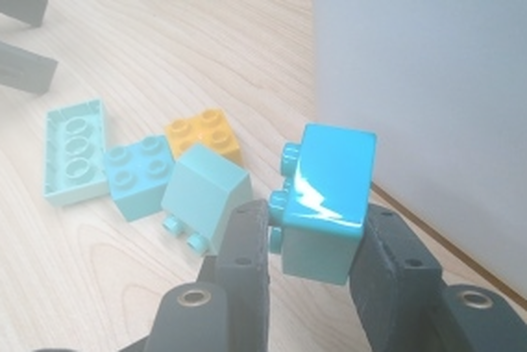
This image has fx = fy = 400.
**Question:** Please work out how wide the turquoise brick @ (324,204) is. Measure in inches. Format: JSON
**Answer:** {"result_in": 0.8}

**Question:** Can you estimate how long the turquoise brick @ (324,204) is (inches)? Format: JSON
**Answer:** {"result_in": 1.7}

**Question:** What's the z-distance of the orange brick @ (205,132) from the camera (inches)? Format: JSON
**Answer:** {"result_in": 7.9}

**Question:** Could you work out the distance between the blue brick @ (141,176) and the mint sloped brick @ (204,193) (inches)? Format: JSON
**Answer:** {"result_in": 1.5}

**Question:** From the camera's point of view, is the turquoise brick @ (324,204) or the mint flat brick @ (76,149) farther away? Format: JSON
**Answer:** {"result": "mint flat brick"}

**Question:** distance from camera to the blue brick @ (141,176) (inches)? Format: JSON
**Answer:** {"result_in": 7.4}

